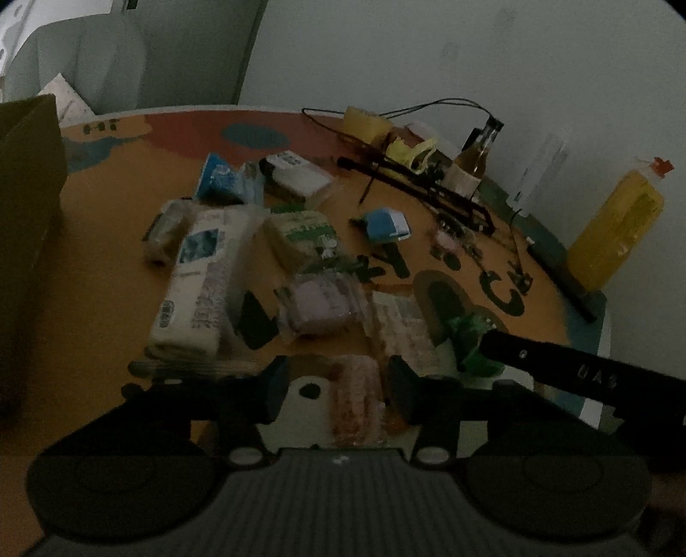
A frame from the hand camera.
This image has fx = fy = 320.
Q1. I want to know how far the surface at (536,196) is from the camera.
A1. 20.7 inches.

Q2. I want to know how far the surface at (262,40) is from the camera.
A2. 52.5 inches.

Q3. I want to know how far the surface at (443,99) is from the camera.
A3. 27.5 inches.

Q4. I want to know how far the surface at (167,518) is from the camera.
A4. 1.5 inches.

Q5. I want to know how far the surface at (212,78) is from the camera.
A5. 57.5 inches.

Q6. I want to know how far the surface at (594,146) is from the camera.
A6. 18.5 inches.

